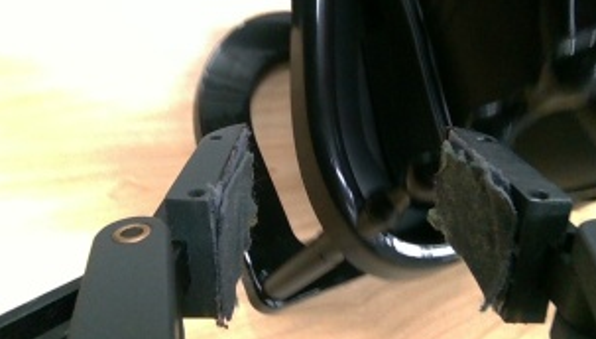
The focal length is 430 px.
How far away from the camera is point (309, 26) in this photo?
17.2 cm

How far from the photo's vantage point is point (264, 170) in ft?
0.94

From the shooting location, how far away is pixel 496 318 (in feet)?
1.10

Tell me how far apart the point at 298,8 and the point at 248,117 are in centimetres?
14.0

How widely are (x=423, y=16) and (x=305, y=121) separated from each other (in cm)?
6.5

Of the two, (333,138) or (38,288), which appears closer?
(333,138)

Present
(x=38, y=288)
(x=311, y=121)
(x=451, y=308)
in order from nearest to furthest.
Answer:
(x=311, y=121) → (x=38, y=288) → (x=451, y=308)

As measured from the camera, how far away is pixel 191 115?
0.30 meters

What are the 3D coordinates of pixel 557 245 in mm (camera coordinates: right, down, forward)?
(46, 13, 75)

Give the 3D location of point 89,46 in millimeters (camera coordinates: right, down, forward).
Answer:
(-141, -83, 286)

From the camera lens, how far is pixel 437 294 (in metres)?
0.32

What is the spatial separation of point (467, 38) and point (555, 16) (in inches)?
1.32

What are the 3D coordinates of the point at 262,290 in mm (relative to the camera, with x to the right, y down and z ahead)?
(-20, 69, 247)

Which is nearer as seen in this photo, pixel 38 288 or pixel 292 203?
pixel 38 288

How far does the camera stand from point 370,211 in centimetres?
17.1

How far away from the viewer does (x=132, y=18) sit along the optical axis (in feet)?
1.03

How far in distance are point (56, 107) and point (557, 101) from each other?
0.26m

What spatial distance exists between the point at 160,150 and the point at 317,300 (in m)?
0.14

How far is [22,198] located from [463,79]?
0.722 ft

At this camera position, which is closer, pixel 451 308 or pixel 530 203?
pixel 530 203

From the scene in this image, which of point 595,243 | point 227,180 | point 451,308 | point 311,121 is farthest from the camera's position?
point 451,308

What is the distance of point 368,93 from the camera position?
0.19 meters

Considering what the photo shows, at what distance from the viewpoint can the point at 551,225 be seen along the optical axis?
7.4cm
